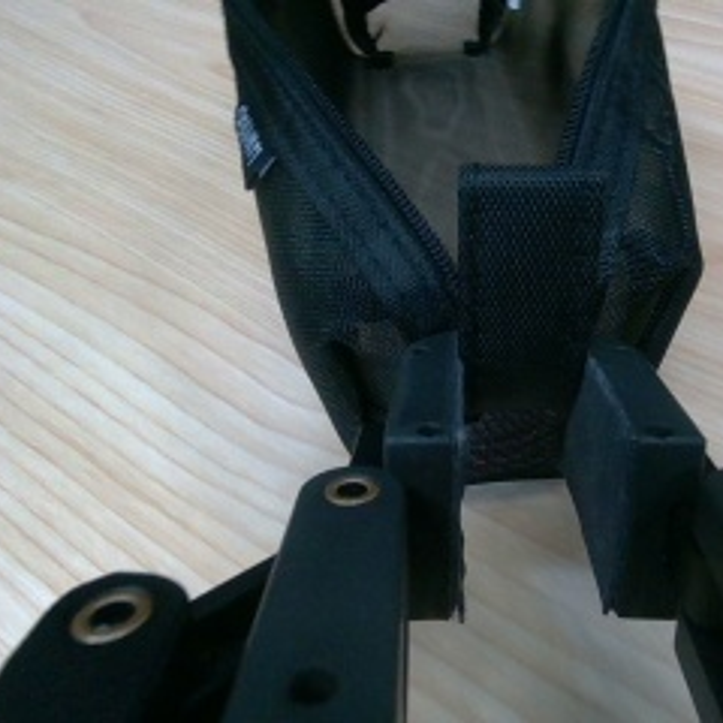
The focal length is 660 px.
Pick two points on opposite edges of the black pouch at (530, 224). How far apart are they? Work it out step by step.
Real size ≈ 6.7 cm
Endpoints: (270, 251), (690, 208)
Size in pixels = √((690 − 270)² + (251 − 208)²) = 422 px
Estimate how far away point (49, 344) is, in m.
0.18
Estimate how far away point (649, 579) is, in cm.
8.0
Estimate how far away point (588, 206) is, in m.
0.08
